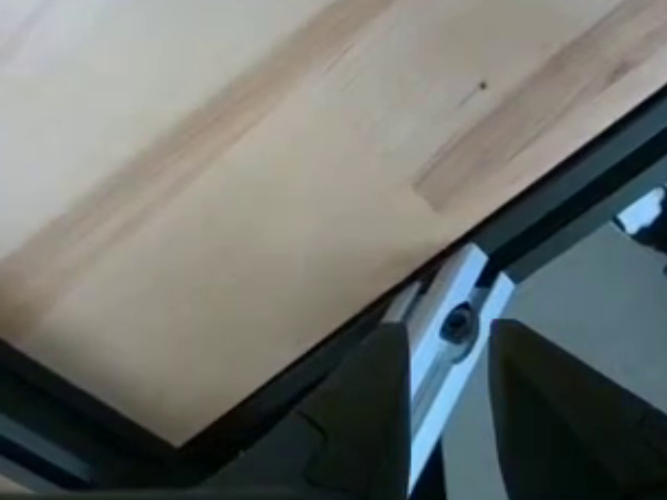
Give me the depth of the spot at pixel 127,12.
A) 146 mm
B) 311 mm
A)
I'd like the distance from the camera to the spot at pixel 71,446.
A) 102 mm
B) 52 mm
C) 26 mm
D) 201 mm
D)
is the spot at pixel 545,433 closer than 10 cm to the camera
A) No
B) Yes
B)
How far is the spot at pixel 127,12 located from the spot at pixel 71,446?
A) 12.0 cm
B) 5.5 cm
A)
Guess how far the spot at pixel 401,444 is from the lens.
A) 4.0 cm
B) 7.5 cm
B)
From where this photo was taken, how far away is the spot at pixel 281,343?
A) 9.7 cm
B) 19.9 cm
B)
